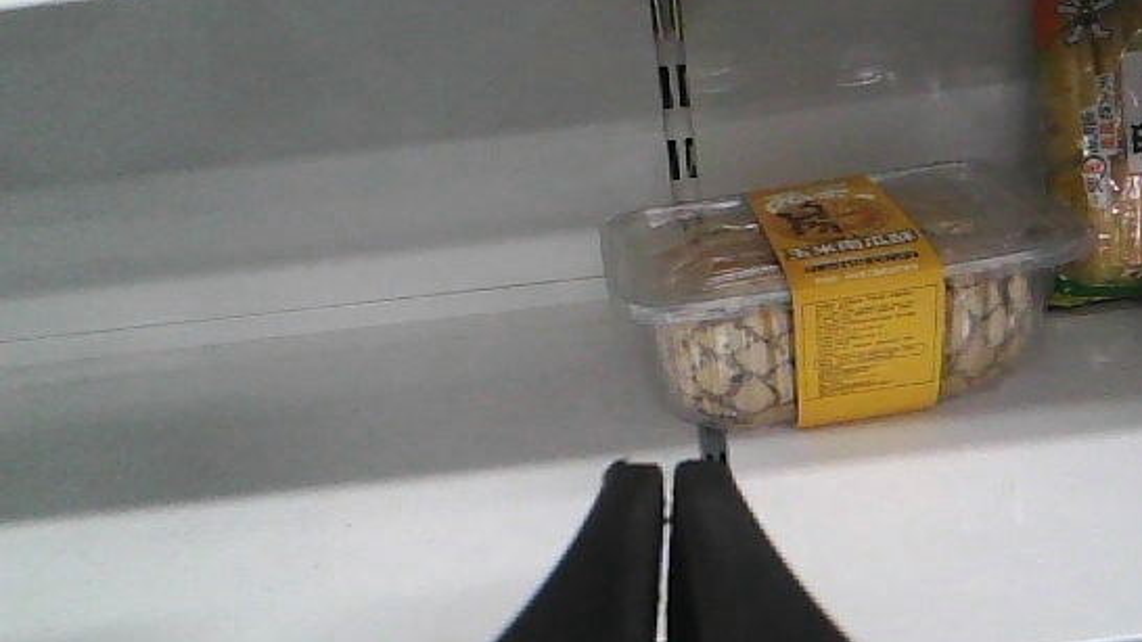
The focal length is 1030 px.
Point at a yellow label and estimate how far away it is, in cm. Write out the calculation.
Position in the image: (862, 268)
Edge pixels: (793, 310), (942, 277)
Size in pixels = √((942 − 793)² + (310 − 277)²) = 153 px
Actual size ≈ 7.3 cm
Depth = focal length × actual size ÷ size in pixels = 1030 × 7.3 ÷ 153 = 49.1 cm
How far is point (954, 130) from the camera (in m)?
0.678
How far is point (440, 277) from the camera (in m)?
0.724
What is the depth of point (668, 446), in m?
0.546
